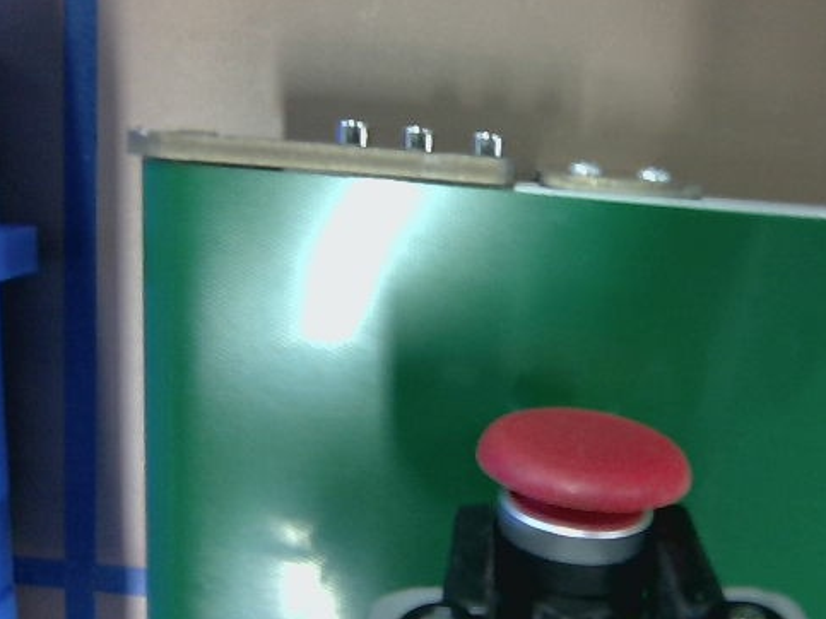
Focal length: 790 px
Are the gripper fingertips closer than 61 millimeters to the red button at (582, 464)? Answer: Yes.
